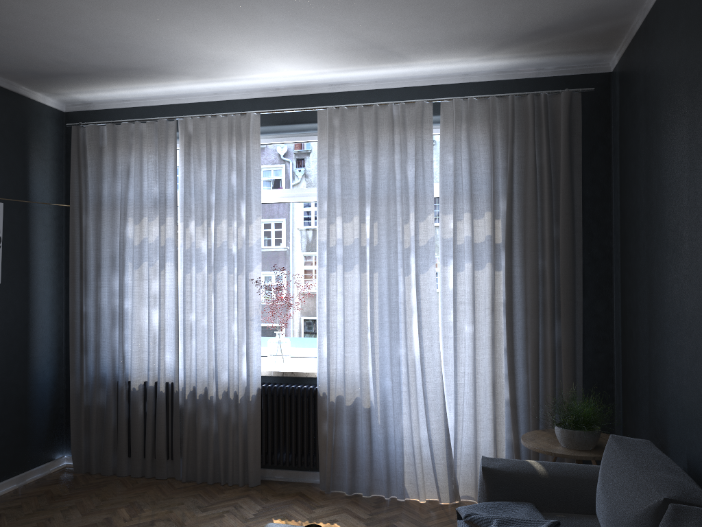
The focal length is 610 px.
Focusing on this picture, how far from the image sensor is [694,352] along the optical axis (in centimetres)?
259

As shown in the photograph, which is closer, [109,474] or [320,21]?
[320,21]

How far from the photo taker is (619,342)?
4027 millimetres

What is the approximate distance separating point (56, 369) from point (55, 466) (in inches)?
30.7

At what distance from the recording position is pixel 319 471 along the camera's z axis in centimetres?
442

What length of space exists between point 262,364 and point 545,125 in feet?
9.12

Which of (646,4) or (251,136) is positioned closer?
(646,4)

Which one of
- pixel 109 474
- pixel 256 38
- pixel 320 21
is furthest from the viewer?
pixel 109 474

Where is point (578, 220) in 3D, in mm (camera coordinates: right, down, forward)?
(1520, -352, 4066)

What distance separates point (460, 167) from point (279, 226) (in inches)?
61.2

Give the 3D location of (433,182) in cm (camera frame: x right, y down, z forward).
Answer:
(58, -64, 428)

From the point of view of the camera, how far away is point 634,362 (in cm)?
363

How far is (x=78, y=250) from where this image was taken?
15.9 ft

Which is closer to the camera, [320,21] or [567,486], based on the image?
[567,486]

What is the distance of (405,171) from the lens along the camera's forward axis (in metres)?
4.26

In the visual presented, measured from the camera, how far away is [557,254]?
410cm

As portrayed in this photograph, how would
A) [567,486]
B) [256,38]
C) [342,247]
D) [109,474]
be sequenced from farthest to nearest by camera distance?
[109,474] → [342,247] → [256,38] → [567,486]

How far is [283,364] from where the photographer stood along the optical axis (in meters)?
4.65

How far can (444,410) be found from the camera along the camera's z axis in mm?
4199

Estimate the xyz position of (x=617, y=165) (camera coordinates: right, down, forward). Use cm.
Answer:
(177, -71, 404)

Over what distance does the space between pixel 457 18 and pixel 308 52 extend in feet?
3.31

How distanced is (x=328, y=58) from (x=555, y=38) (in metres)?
1.44

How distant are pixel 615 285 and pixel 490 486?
184 centimetres
